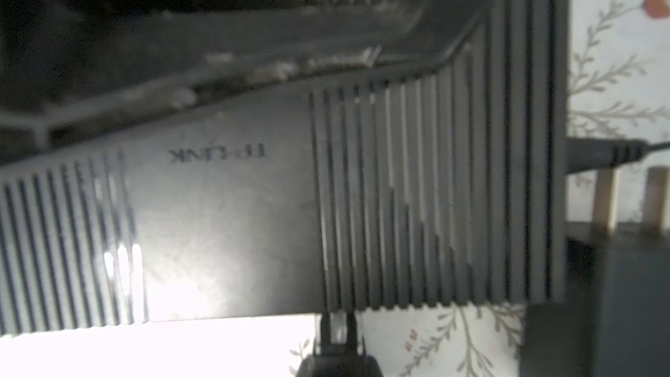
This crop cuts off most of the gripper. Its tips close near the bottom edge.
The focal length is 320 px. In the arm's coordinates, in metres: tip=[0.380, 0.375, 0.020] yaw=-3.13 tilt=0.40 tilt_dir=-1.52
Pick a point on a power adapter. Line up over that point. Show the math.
Power adapter: at (626, 356)
Going straight down, the gripper lands at: (336, 374)
Gap right in the image: about 0.062 m
Gap up in the image: about 0.019 m
Image right, in the arm's axes = (cos(yaw), sin(yaw)) = (cos(-3.13), sin(-3.13)) = (-1.000, -0.012)
Image up, in the arm's axes = (-sin(yaw), cos(yaw)) = (0.012, -1.000)
Move = gap right * image right + gap up * image up = 0.062 * (-1.000, -0.012) + 0.019 * (0.012, -1.000) = (-0.062, -0.020) m
New position = tip + move = (0.380, 0.375) + (-0.062, -0.020) = (0.318, 0.355) m
Distance to move = sqrt((-0.062)^2 + (-0.020)^2) = 0.065 m
Lined up to begin with (within 0.02 m)? 0.065 >= 0.02, so no
